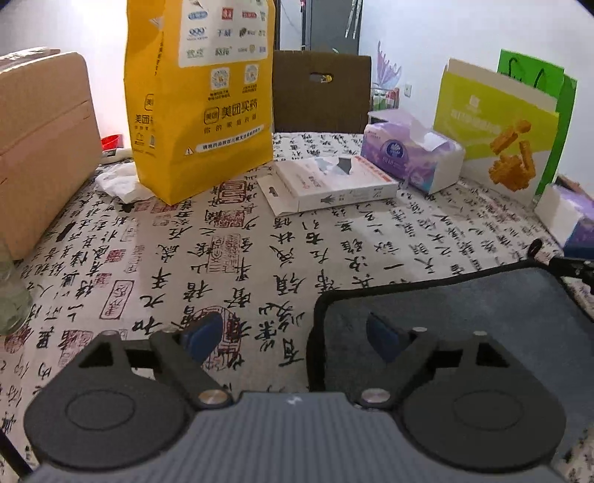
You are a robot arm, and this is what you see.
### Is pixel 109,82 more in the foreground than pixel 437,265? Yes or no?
no

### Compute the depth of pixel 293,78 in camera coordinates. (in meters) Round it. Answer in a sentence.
It's roughly 0.90 m from the lens.

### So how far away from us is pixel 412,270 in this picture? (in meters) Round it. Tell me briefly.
0.24 m or so.

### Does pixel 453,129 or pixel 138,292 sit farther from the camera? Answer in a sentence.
Pixel 453,129 is the farther one.

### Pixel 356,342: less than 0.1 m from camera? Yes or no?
no

